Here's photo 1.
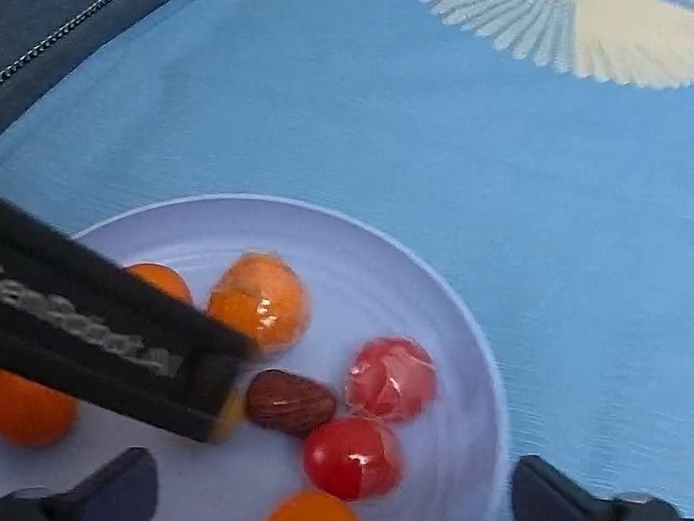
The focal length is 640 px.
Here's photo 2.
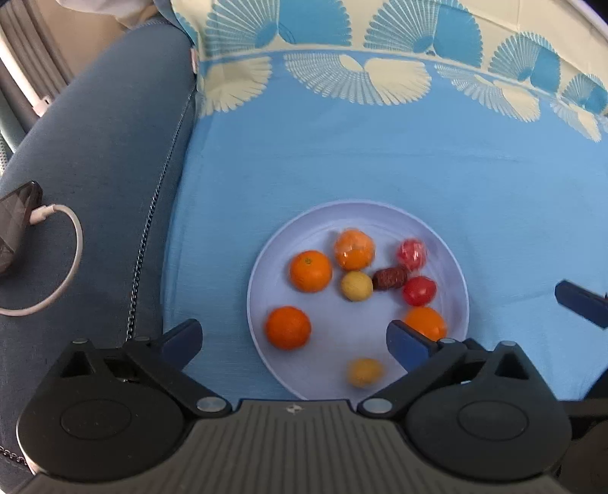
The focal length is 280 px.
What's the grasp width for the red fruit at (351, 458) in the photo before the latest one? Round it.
3 centimetres

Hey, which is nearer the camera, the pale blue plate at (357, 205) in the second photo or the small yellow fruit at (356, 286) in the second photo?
the small yellow fruit

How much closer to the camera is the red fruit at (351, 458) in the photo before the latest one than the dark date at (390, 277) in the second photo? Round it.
5 centimetres

